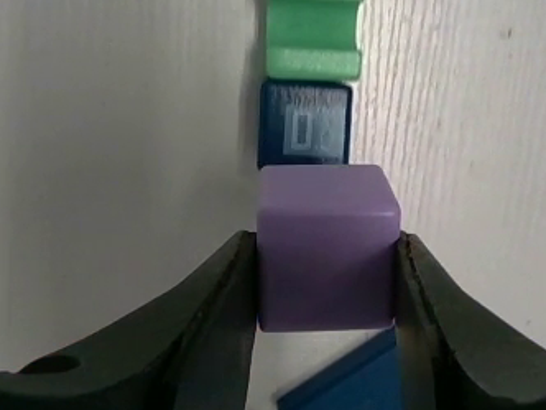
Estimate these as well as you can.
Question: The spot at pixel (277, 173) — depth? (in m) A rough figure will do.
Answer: Depth: 0.16 metres.

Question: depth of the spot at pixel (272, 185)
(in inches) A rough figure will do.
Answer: Looks like 6 inches.

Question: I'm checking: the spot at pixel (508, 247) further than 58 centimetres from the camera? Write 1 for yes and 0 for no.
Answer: 0

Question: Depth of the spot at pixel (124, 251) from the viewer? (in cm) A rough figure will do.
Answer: About 24 centimetres from the camera.

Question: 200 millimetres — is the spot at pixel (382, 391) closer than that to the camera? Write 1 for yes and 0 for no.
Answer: 0

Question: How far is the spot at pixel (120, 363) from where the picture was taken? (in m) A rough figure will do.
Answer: Depth: 0.08 metres.

